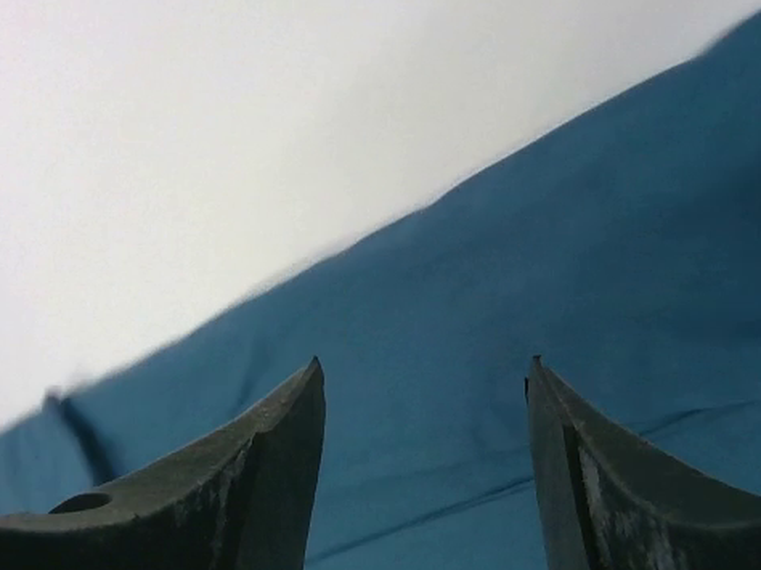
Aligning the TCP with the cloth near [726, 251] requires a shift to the right.
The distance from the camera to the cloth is 221 mm.
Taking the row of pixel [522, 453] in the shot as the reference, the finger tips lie above it.
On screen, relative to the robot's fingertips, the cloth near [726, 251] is higher.
